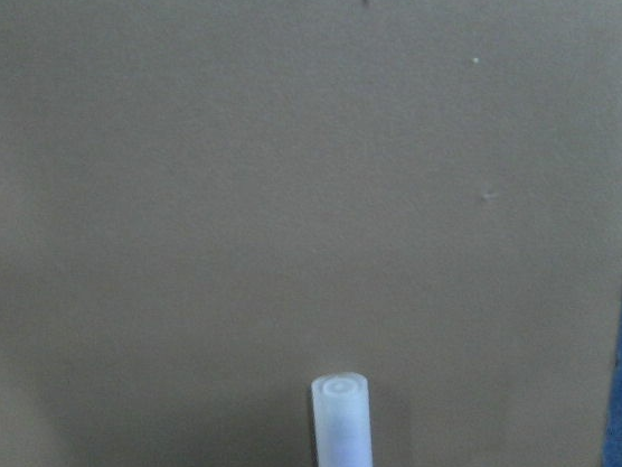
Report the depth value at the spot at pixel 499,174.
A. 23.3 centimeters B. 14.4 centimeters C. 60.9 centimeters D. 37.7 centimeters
B
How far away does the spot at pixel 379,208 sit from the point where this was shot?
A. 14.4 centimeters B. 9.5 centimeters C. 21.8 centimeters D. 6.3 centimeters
A
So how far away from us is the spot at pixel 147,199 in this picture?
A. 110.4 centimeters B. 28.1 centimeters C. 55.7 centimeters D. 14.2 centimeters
D
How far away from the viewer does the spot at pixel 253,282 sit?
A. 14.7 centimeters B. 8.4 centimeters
A
